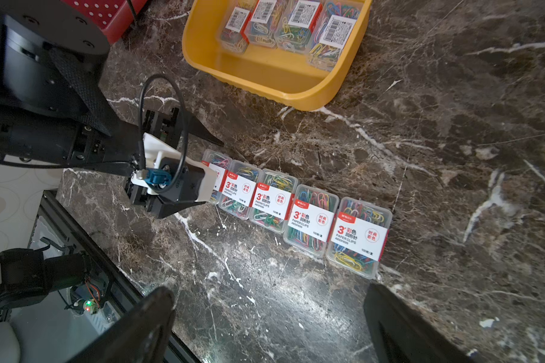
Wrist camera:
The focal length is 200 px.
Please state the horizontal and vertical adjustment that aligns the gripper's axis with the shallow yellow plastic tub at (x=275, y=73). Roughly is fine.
1 centimeter to the right; 9 centimeters up
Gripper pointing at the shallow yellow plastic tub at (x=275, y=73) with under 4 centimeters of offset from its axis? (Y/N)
N
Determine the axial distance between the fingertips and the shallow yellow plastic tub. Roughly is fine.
around 27 centimeters
